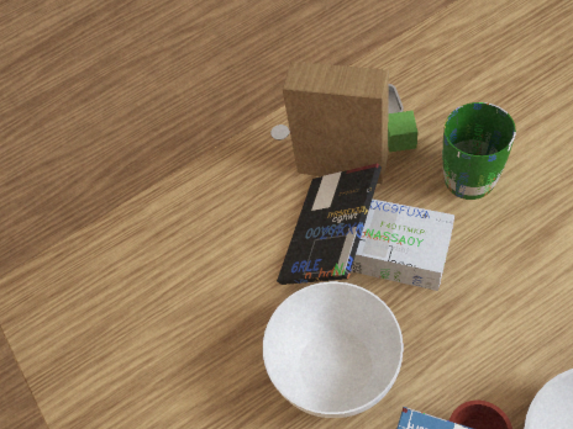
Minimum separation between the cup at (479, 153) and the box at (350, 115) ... 5.2 centimetres
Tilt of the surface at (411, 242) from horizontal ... 0°
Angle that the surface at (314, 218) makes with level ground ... 35°
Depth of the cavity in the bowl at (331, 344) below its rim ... 4.9 centimetres
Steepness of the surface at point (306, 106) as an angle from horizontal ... 90°
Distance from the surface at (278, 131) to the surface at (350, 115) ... 14.4 centimetres
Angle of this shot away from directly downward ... 32°
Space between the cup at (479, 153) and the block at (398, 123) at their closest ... 3.5 centimetres
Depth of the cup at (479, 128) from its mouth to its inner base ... 7.5 centimetres
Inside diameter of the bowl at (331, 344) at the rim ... 10.9 centimetres
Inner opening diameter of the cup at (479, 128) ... 5.8 centimetres
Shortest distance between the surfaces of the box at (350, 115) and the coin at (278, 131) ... 2.5 centimetres
